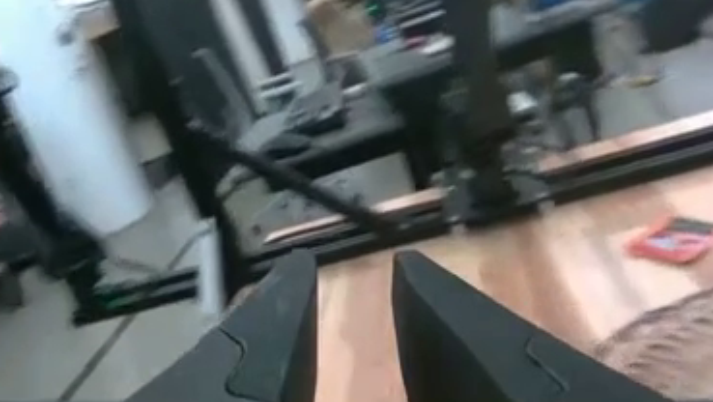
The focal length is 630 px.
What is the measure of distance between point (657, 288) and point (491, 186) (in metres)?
0.259

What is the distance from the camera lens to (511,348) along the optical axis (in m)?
0.073

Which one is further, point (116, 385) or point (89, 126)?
point (89, 126)

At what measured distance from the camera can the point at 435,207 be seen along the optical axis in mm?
847

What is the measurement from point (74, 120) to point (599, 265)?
12.725ft

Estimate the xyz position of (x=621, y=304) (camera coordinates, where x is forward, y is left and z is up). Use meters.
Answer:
(0.572, -0.226, -0.088)

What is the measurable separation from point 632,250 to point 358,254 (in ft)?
1.073

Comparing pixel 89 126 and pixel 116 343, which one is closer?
pixel 116 343

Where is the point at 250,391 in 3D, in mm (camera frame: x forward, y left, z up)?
(61, 10, -18)

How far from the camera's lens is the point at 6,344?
10.296 ft

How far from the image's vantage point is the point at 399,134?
1168 mm

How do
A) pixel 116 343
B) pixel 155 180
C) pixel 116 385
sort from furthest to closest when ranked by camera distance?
pixel 155 180
pixel 116 343
pixel 116 385

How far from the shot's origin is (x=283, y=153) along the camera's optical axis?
1.183 m

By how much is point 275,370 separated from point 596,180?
0.771 m

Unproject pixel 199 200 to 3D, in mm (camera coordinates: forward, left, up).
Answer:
(820, 210, 1)

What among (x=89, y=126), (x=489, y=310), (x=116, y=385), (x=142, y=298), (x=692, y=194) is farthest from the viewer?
(x=89, y=126)

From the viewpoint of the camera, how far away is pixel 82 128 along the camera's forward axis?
153.53 inches

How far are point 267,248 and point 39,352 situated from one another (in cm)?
255.1

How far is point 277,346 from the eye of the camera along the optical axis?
7.1 centimetres

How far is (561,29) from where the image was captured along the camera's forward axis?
1138 millimetres

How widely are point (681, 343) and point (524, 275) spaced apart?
0.182m

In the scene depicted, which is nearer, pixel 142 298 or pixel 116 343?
pixel 142 298

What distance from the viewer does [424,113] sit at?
1160 mm
